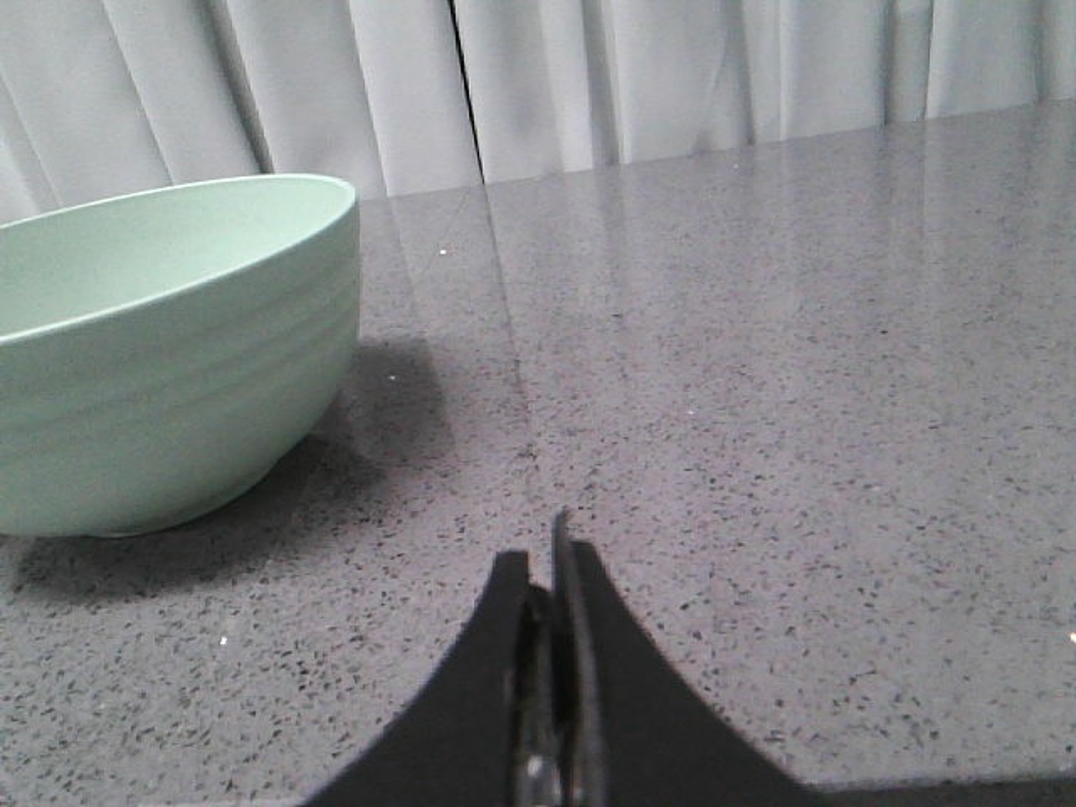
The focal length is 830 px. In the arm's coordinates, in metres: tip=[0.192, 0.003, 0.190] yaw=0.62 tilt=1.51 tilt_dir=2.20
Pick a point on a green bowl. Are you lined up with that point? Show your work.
Green bowl: pixel (180, 320)
Where the gripper would land if lowered straight down: below the picture
Error right in the picture ≈ -0.099 m
Error up in the picture ≈ 0.125 m
Picture right, in the arm's axes = (cos(yaw), sin(yaw)) = (cos(0.62), sin(0.62)) = (0.814, 0.581)
Picture up, in the arm's axes = (-sin(yaw), cos(yaw)) = (-0.581, 0.814)
Move = error right * picture right + error up * picture up = -0.099 * (0.814, 0.581) + 0.125 * (-0.581, 0.814) = (-0.153, 0.044) m
Target = tip + move = (0.192, 0.003) + (-0.153, 0.044) = (0.039, 0.047) m
Distance to move = sqrt((-0.153)^2 + 0.044^2) = 0.159 m
Lined up (within 0.02 m)? 0.159 >= 0.02, so no
